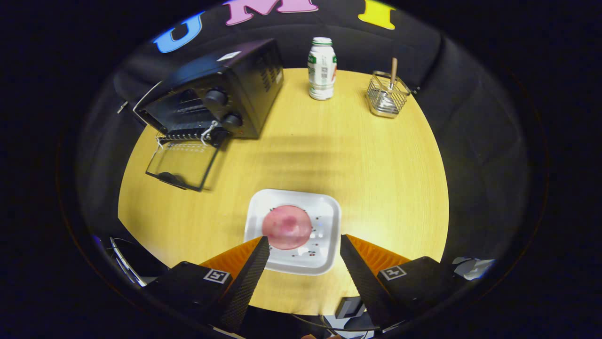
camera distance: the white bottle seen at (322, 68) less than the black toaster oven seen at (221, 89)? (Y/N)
N.

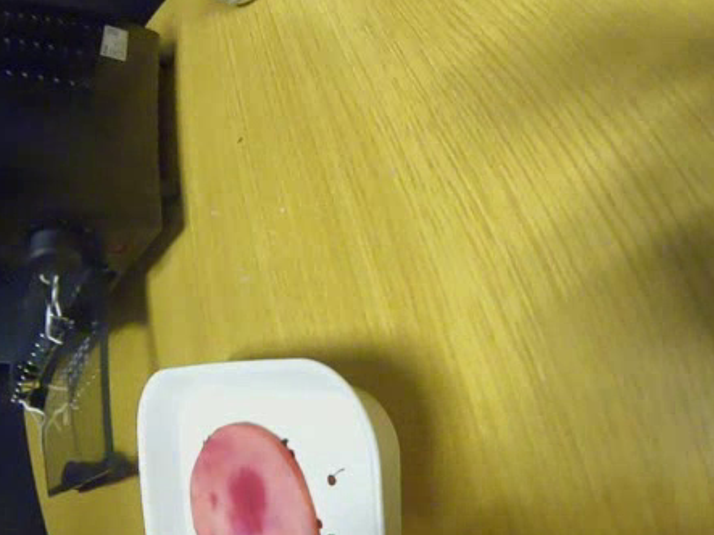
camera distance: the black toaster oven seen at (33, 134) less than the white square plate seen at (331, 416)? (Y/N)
N.

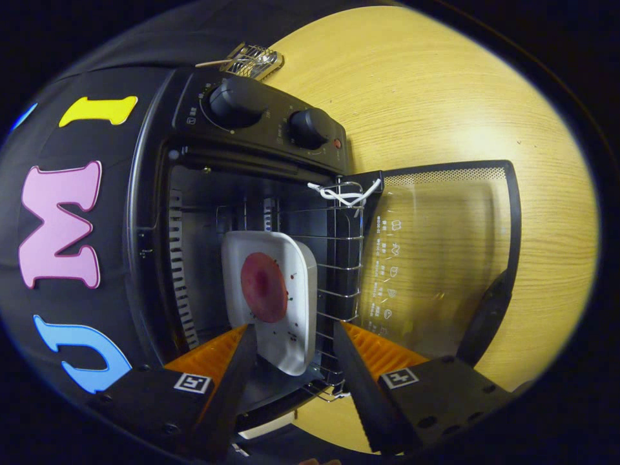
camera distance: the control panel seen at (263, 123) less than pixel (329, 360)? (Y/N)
Y.

